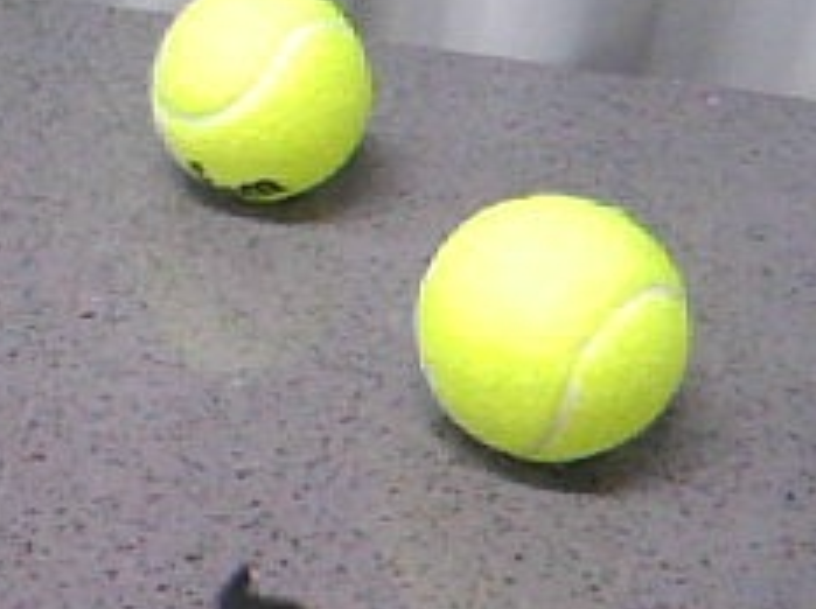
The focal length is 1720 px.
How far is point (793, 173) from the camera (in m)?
0.59
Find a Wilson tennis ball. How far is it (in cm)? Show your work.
Location: (260, 89)
Opposite edges: (163, 39), (360, 138)
Apparent size = sqrt((360 - 163)^2 + (138 - 39)^2) = 220 px
Real size: about 6.7 cm
Depth = focal length * real size / apparent size = 1720 * 6.7 / 220 = 52.4 cm
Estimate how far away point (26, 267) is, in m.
0.49
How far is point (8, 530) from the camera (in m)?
0.40
